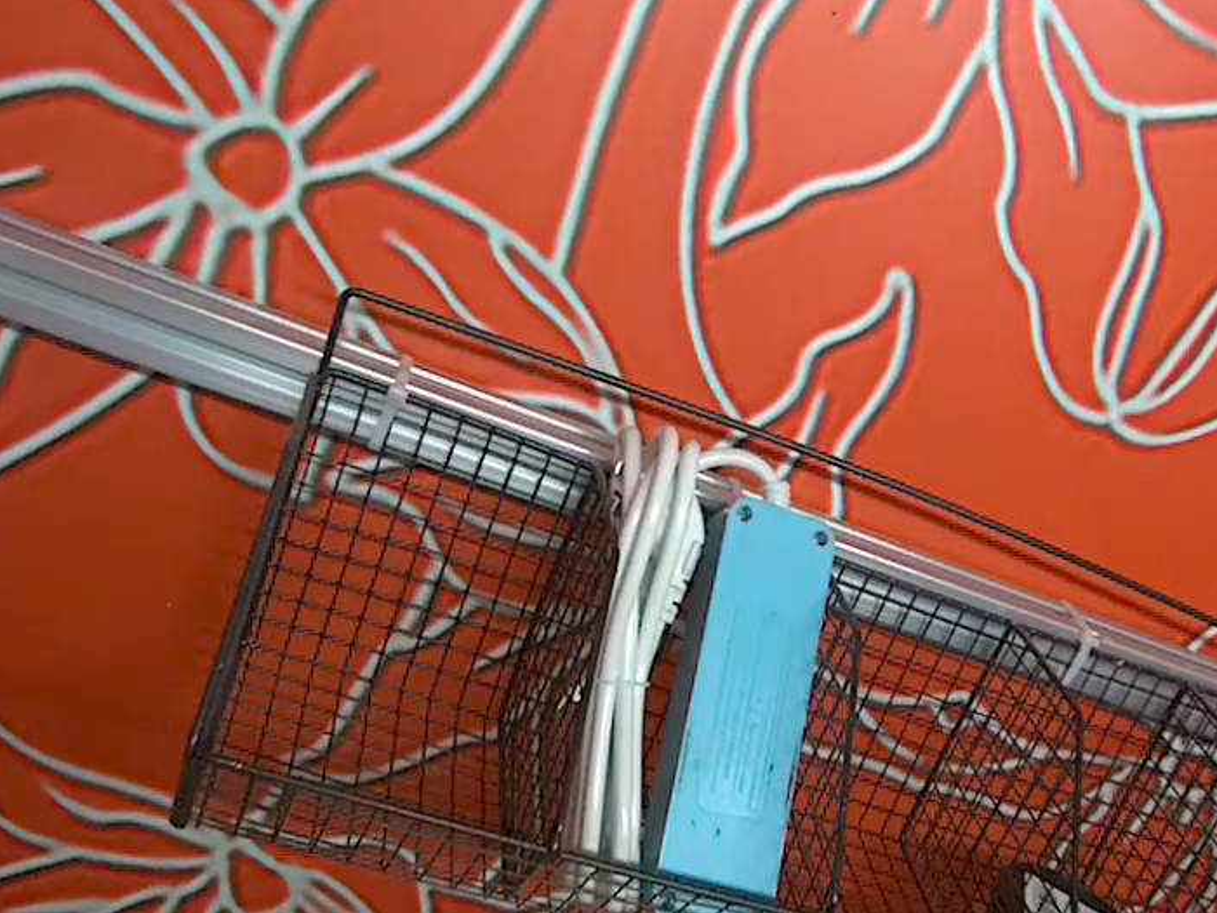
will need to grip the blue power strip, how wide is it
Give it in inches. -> 2.2 inches
